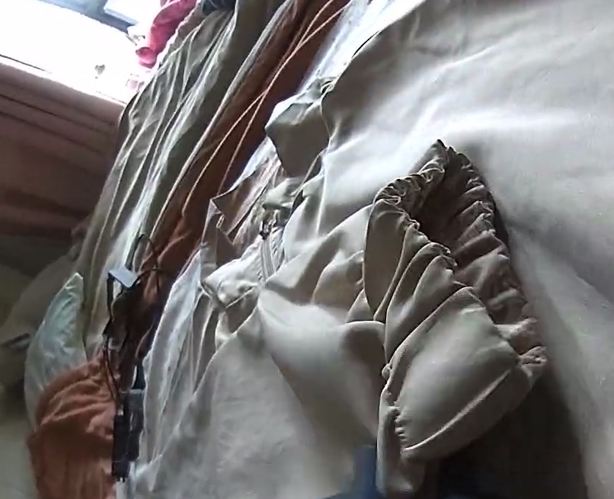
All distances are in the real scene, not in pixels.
The distance separating the point at (9, 245) and the point at (118, 141) is roughly 600 millimeters.
In this photo, of the point at (443, 254) and the point at (391, 55), the more distant one is the point at (391, 55).
Straight-line distance, the point at (443, 254) to the point at (532, 392): 42 millimeters.
The vector from the point at (391, 55) to the point at (97, 63) has a length of 1390 millimeters.
The range from the camera to the point at (9, 245) is 1399 millimeters.
The camera sees the point at (118, 141) at a depth of 1205 millimeters.
Comparing the point at (532, 392) with the point at (249, 205), the object at greater depth is the point at (249, 205).
From the viewpoint of this photo, the point at (97, 63) is 1330 millimeters away.
